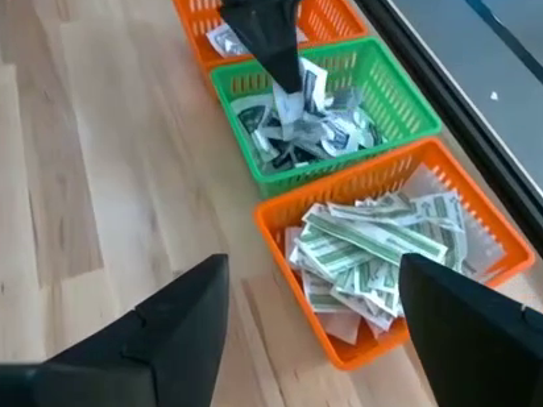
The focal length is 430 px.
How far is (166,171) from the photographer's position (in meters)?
0.35

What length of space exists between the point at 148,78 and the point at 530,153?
60.18 inches

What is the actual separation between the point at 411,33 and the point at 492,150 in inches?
6.10

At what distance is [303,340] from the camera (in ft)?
0.95

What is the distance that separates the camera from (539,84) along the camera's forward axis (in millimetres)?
1699

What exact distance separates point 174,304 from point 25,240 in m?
0.28

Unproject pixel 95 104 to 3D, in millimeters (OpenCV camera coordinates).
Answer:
(-156, -88, 380)

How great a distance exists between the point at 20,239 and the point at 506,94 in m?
1.81

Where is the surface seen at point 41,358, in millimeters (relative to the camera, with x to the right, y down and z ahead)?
(-145, 98, 272)

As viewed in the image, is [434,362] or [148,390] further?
[434,362]

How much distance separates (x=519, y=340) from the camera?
6.2 cm

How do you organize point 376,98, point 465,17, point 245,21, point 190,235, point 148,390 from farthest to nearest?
point 465,17 > point 376,98 > point 190,235 > point 245,21 > point 148,390

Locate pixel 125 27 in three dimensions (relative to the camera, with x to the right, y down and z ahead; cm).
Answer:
(-14.9, -18.1, 43.4)

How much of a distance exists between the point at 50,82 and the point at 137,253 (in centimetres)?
19.6

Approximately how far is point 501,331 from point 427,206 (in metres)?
0.25

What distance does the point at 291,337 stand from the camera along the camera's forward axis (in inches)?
11.40

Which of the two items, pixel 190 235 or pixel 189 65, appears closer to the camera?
pixel 190 235

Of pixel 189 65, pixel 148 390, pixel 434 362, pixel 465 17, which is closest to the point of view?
pixel 148 390

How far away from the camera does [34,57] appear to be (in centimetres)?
40.3

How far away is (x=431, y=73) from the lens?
40.6 centimetres

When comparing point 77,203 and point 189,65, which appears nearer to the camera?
point 77,203

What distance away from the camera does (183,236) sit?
12.68 inches

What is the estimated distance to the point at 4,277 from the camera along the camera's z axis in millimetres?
296
